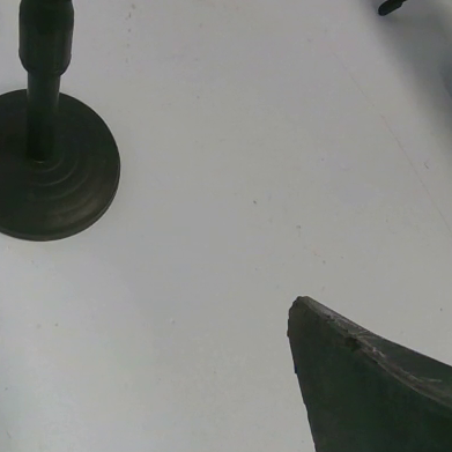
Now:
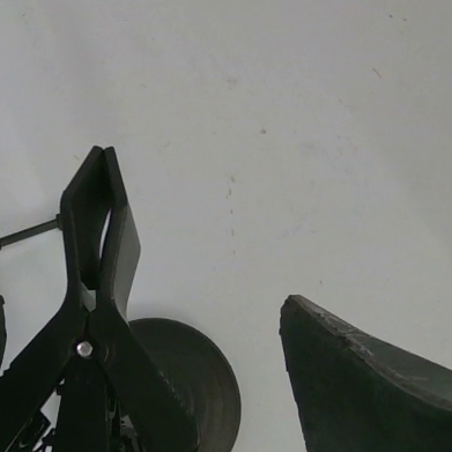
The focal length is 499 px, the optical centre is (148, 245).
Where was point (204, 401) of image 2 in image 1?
[87, 160]
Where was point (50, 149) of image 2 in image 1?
out of view
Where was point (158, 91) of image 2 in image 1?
out of view
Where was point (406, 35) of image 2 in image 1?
out of view
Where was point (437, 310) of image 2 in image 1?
[284, 134]
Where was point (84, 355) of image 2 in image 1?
out of view
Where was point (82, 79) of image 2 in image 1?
out of view
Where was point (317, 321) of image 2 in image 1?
on the gripper
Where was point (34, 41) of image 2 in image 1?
out of view
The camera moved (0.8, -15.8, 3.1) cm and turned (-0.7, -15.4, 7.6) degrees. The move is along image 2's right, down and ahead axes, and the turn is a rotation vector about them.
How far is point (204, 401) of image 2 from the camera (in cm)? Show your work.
Match in image 1: (87, 160)
Lens distortion: small
With the camera's turn undone = (87, 160) rotated by (0.7, 15.4, -7.6) degrees = (210, 154)
Disparity in y = 154 - 401 = -247 px
Pixels from centre = 154 - 245 = -91 px
Depth = (focal length * move down - pixels from centre * move ahead) / disparity = (499 * (-15.8) - (-91) * 3.1) / (-247) = (-7884.2 - (-282.1)) / (-247) = -7602.1 / (-247) = 30.8 cm
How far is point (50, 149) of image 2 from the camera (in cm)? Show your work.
Match in image 1: out of view, so can't triangulate
Depth ~ 39.0 cm
